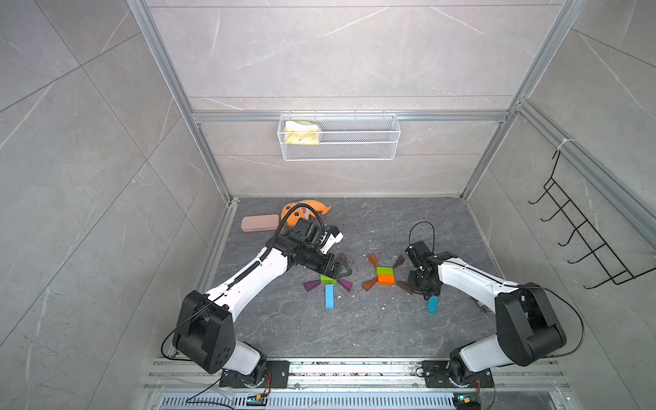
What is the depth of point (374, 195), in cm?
126.6
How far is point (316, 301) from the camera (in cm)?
89.7
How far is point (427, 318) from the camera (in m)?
0.86
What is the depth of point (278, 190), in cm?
124.6
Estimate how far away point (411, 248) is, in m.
0.77
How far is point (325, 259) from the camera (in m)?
0.72
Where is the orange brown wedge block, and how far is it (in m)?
(372, 258), 0.988 m
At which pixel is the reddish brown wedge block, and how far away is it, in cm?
(367, 285), 91.2 cm
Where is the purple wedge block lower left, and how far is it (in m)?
(309, 285), 0.919 m
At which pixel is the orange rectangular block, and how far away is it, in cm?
(383, 279), 91.7 cm
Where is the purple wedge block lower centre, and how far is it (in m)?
(347, 285), 0.920 m
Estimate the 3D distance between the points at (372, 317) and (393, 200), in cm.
57.9
